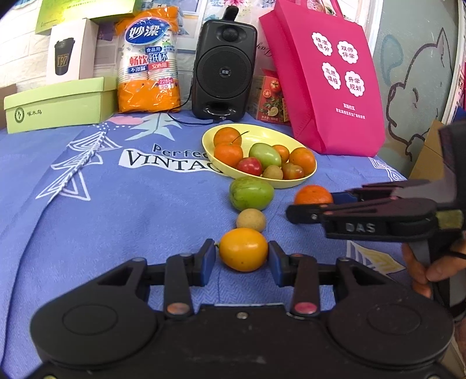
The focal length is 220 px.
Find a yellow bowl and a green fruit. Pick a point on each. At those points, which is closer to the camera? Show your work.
Yellow bowl: at (256, 133), depth ≈ 40.3 cm
Green fruit: at (248, 192), depth ≈ 21.1 cm
Depths: 21.1 < 40.3
Closer: green fruit
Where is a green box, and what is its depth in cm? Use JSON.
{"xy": [83, 101], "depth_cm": 30.9}
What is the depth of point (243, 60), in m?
0.398
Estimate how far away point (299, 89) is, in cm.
39.3
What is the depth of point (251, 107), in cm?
52.6
